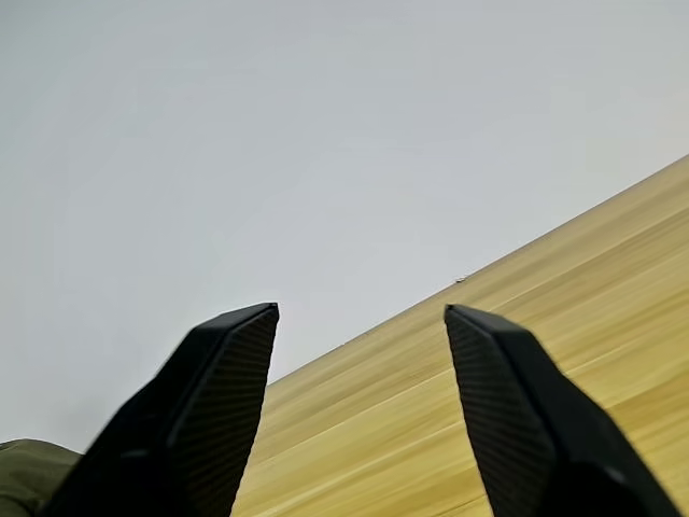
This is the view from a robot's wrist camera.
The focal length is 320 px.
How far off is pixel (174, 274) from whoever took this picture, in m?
Looks like 0.784 metres.
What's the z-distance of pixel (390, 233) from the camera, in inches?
Depth: 29.6 inches.
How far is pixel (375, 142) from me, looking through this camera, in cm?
69.8 centimetres.
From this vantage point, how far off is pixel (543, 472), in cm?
Maybe 5.1 centimetres.
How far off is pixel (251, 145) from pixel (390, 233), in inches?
Best guess: 14.1 inches.
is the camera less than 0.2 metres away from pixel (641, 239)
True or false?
False
